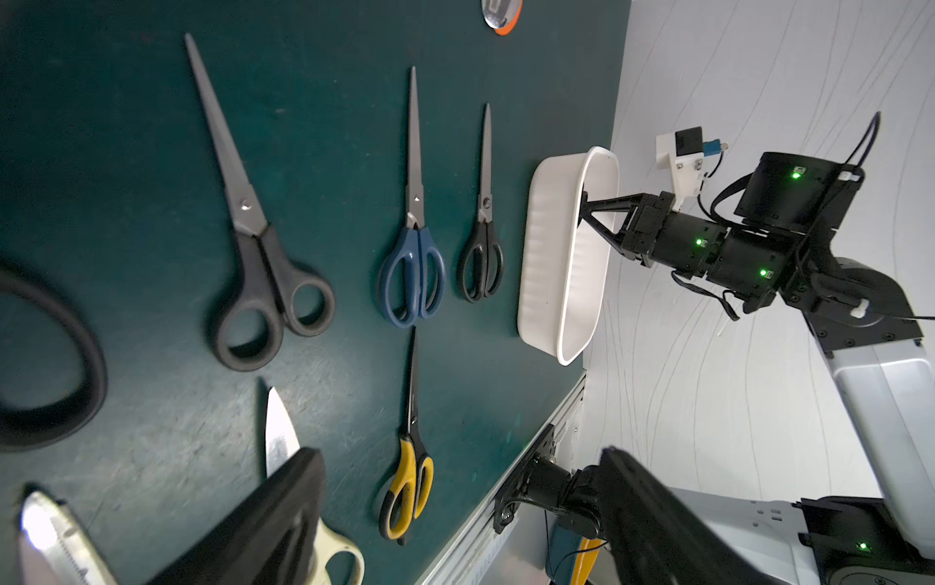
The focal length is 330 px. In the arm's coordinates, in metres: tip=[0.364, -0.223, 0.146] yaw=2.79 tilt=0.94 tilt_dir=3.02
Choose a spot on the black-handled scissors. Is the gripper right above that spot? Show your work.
Black-handled scissors: at (482, 250)
Going straight down, the gripper lands at: (261, 342)
Gap right in the image ≈ 0.196 m
Gap up in the image ≈ 0.015 m
Image right, in the arm's axes = (cos(yaw), sin(yaw)) = (cos(2.79), sin(2.79)) = (-0.939, 0.344)
Image up, in the arm's axes = (-sin(yaw), cos(yaw)) = (-0.344, -0.939)
Move = gap right × image right + gap up × image up = 0.196 × (-0.939, 0.344) + 0.015 × (-0.344, -0.939) = (-0.189, 0.053) m
Target = tip + move = (0.364, -0.223) + (-0.189, 0.053) = (0.175, -0.170) m
Length of the move = √((-0.189)² + 0.053²) = 0.196 m
Lined up (within 0.02 m)? 0.196 ≥ 0.02, so no
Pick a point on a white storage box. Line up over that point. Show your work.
White storage box: at (566, 252)
Going straight down, the gripper lands at: (261, 342)
Gap right in the image ≈ 0.281 m
Gap up in the image ≈ 0.005 m
Image right, in the arm's axes = (cos(yaw), sin(yaw)) = (cos(2.79), sin(2.79)) = (-0.939, 0.344)
Image up, in the arm's axes = (-sin(yaw), cos(yaw)) = (-0.344, -0.939)
Move = gap right × image right + gap up × image up = 0.281 × (-0.939, 0.344) + 0.005 × (-0.344, -0.939) = (-0.266, 0.092) m
Target = tip + move = (0.364, -0.223) + (-0.266, 0.092) = (0.098, -0.131) m
Length of the move = √((-0.266)² + 0.092²) = 0.281 m
Lined up before moving (within 0.02 m)? 0.281 ≥ 0.02, so no
